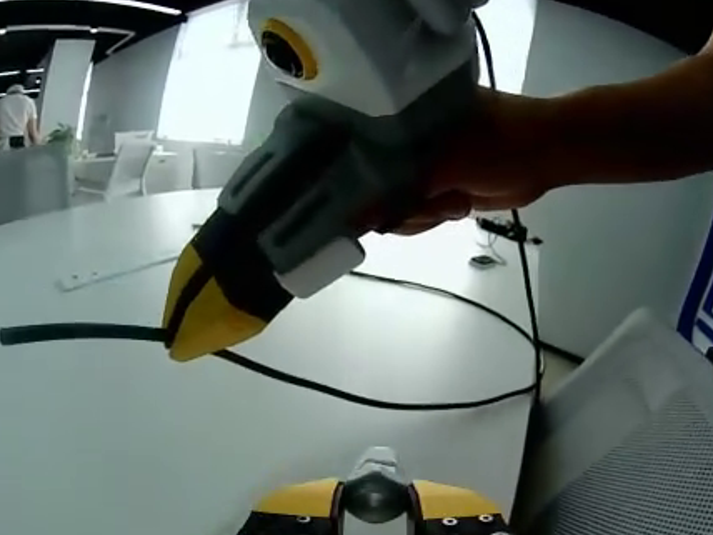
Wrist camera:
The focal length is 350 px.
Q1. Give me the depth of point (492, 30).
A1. 2.01 metres

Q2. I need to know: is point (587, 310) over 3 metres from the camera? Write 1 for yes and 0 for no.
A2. 0

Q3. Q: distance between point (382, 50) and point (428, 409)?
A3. 0.30 metres

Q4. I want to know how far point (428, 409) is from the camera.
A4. 0.31 metres

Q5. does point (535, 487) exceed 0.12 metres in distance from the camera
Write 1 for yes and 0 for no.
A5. 1

